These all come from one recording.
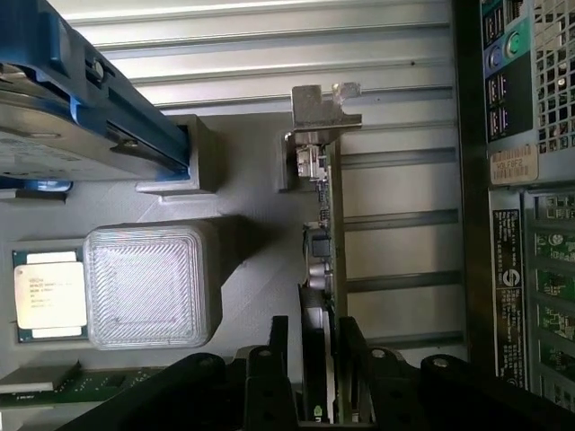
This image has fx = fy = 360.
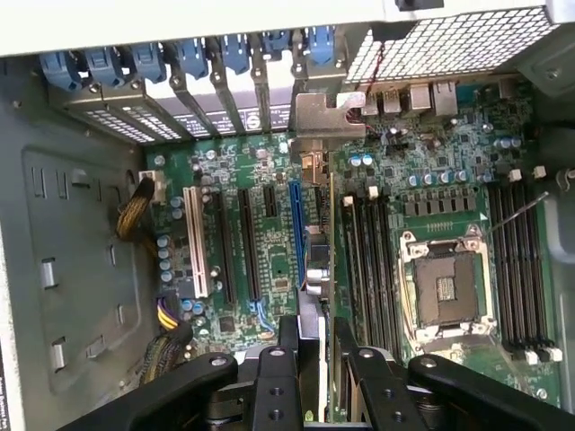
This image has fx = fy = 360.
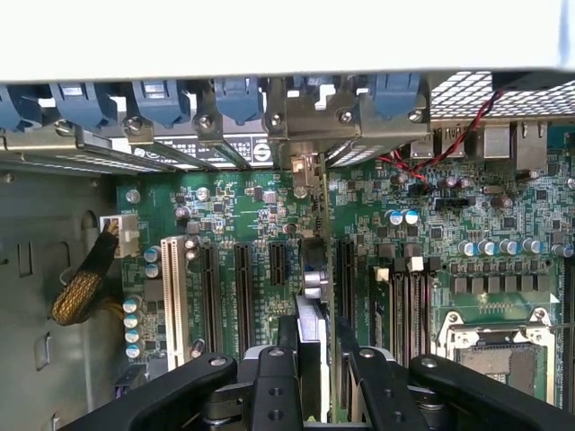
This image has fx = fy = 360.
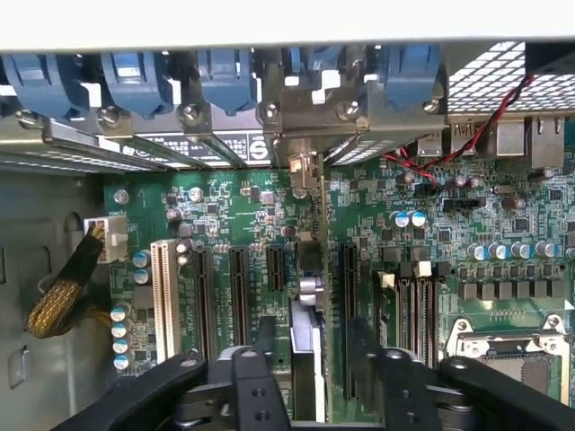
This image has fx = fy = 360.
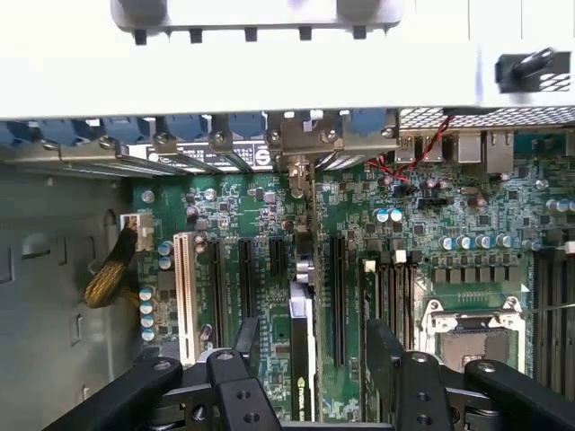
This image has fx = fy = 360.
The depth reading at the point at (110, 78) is 0.084 metres.
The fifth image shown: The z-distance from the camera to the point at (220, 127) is 0.126 metres.
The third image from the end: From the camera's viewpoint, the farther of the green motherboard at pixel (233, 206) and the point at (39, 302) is the green motherboard at pixel (233, 206).
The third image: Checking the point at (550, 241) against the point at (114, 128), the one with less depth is the point at (114, 128).
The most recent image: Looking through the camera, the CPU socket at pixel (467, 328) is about 0.244 metres away.
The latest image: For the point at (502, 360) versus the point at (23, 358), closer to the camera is the point at (23, 358).
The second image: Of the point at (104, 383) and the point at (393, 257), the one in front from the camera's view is the point at (104, 383).
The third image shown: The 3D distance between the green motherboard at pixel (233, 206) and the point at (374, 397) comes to 0.151 metres.
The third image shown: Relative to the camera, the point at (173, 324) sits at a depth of 0.205 metres.
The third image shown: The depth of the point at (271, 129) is 0.103 metres.
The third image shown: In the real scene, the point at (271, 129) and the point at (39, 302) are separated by 0.131 metres, point to point.
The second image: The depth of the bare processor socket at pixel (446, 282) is 0.290 metres.
